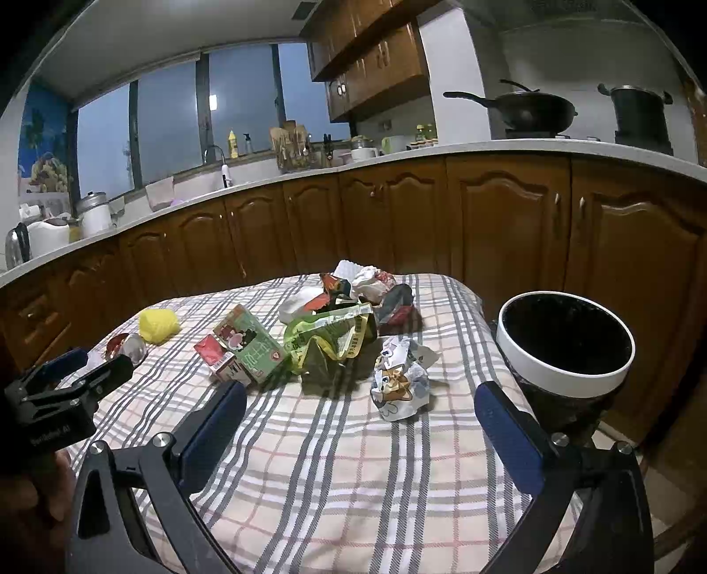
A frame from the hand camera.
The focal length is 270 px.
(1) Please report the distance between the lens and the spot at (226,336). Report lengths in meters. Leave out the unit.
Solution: 0.290
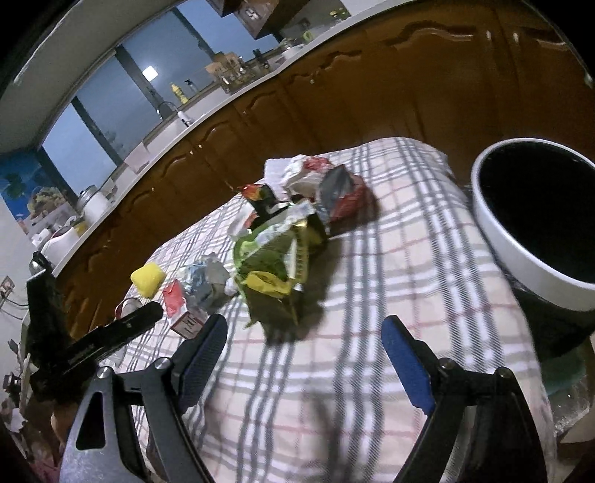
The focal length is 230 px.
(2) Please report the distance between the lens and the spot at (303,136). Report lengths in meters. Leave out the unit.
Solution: 1.428
